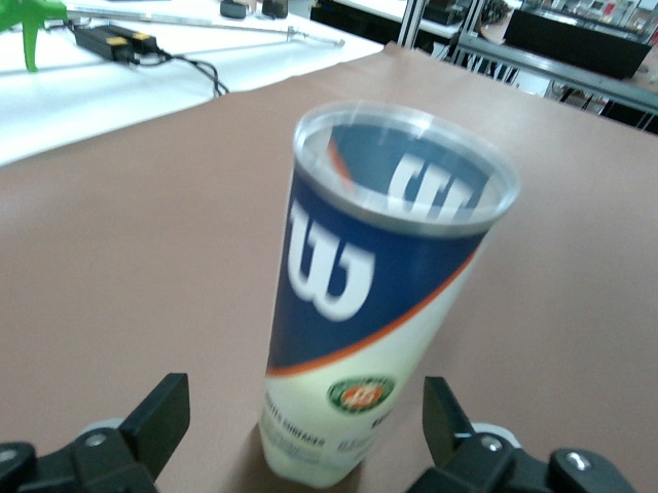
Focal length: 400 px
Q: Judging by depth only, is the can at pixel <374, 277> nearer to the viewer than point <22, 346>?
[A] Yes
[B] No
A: [A]
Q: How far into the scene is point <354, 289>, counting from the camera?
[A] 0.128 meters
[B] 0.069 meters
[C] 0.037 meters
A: [A]
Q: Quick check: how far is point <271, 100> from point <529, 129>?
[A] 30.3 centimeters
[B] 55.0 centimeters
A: [B]
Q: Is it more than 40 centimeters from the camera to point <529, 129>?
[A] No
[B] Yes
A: [B]
